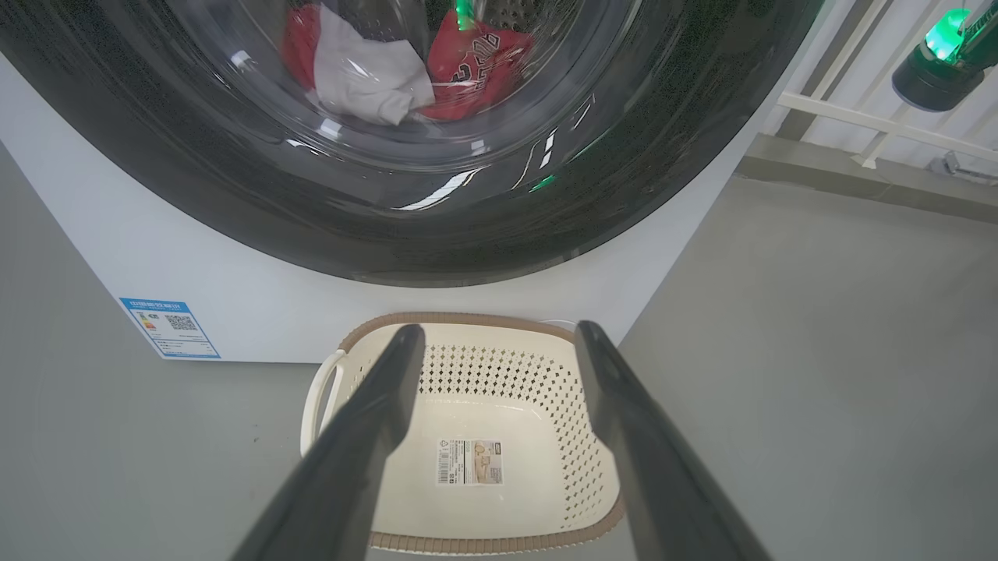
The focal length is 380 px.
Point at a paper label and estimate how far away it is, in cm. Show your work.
Position in the image: (469, 458)
Edges: (437, 462), (502, 462)
Size in the image = 502 - 437 = 65 px
True size ≈ 8.3 cm
Distance = focal length * true size / size in the image = 380 * 8.3 / 65 = 48.5 cm
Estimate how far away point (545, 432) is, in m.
0.520
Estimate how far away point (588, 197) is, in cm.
29.6
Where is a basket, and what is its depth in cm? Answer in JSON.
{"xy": [500, 485], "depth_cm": 46.6}
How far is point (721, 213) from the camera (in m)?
1.079
